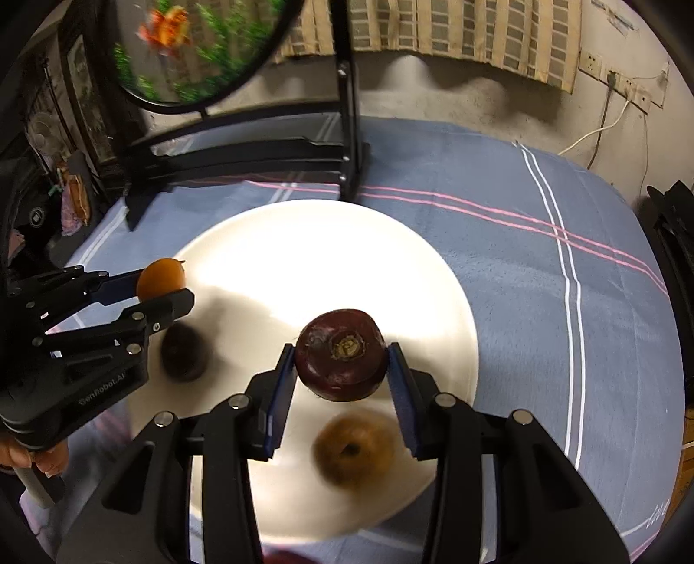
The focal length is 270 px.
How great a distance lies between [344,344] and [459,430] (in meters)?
0.059

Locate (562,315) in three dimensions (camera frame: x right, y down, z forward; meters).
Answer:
(0.175, 0.026, 0.159)

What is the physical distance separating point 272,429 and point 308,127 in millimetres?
432

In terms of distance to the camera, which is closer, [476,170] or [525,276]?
[525,276]

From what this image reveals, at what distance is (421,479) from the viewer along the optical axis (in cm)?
10.2

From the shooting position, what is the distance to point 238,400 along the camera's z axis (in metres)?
0.075

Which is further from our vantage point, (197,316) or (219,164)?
(219,164)

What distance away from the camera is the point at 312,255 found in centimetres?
21.7

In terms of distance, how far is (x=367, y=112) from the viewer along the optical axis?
77.9 cm

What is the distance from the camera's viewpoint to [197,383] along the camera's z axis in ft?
0.547

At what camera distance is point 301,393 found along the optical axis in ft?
0.530

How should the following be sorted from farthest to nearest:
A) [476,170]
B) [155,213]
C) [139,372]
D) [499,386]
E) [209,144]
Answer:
[209,144] → [155,213] → [476,170] → [499,386] → [139,372]

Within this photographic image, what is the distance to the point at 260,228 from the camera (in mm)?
226

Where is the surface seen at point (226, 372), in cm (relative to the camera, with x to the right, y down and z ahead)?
(-8.5, 6.5, 17.3)

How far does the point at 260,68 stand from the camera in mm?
180

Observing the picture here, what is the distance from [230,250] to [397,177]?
18.9 cm

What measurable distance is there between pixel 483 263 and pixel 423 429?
17.0 centimetres

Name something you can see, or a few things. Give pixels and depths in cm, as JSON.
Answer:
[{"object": "dark red fruit", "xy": [343, 354], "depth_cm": 10.6}]
